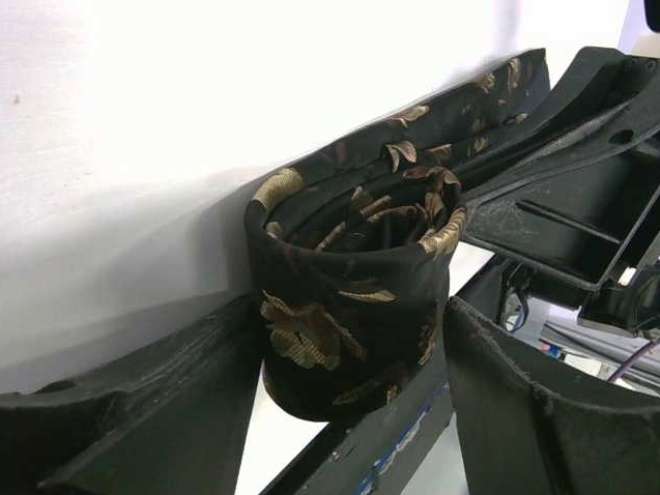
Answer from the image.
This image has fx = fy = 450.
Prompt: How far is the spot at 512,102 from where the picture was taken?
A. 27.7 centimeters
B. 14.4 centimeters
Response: A

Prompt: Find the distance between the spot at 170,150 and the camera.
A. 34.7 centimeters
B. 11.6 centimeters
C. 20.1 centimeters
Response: B

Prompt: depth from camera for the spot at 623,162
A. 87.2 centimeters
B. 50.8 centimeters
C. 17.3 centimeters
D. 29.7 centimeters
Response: C

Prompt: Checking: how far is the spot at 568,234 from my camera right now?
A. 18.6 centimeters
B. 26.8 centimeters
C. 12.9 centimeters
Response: A

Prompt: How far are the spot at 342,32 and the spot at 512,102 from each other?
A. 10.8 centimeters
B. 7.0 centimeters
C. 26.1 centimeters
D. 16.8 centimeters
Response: D

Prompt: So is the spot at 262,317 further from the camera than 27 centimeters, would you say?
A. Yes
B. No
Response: B

